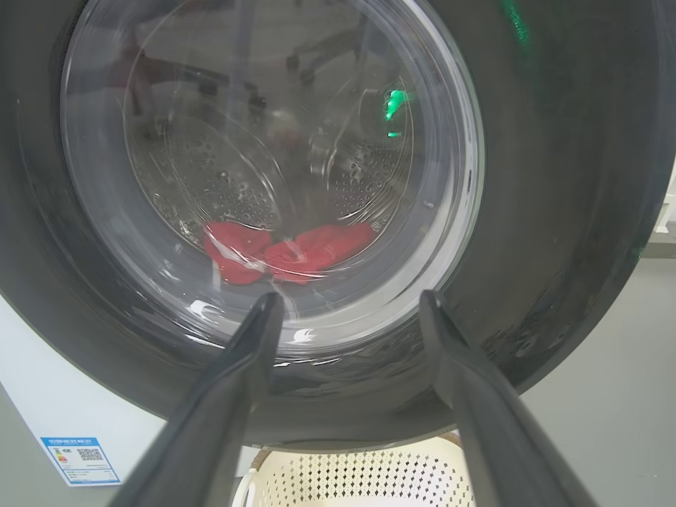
[request] what is distance between the spot at (12, 61) and the blue label at (79, 458)
In cm, please. No need to be exact.
[reply] ~47 cm
[request] quick q: the blue label at (79, 458) under 24 cm from the cam?
[reply] No
[request] What depth does the camera see the spot at (673, 265) at in cm? No need to be exact.
[reply] ~116 cm
[request] distance from camera to the spot at (103, 400) in cm? No need to be exact.
[reply] ~39 cm
[request] If you measured from the camera, would the spot at (48, 66) or the spot at (25, 408) be closer?
[reply] The spot at (48, 66)
